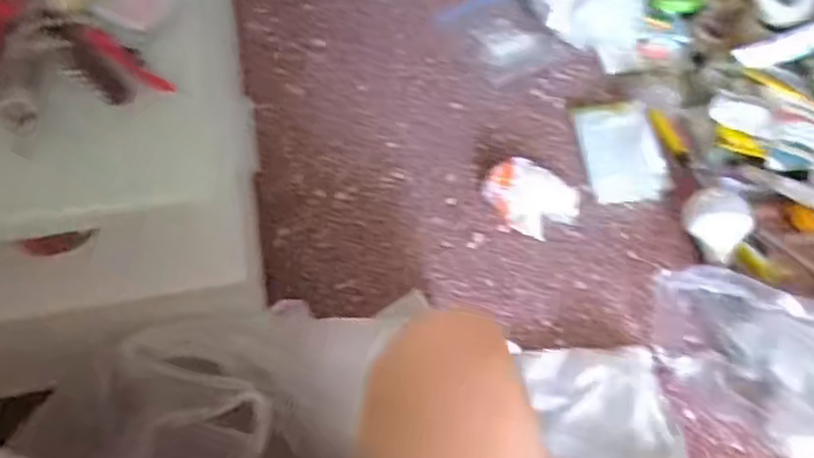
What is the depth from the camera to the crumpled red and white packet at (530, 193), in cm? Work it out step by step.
Edge pixels: (488, 173), (573, 224)
Physical span across the view ≈ 15.2 cm
Span in the image = √((573 − 488)² + (224 − 173)²) = 99 px
Focal length ≈ 650 px
Depth = focal length × physical span ÷ span in the image = 650 × 15.2 ÷ 99 = 99.8 cm
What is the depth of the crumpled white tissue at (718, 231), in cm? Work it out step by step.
Edge pixels: (718, 187), (718, 265)
Physical span across the view ≈ 12.0 cm
Span in the image = 265 − 187 = 78 px
Depth = focal length × physical span ÷ span in the image = 650 × 12.0 ÷ 78 = 100.0 cm
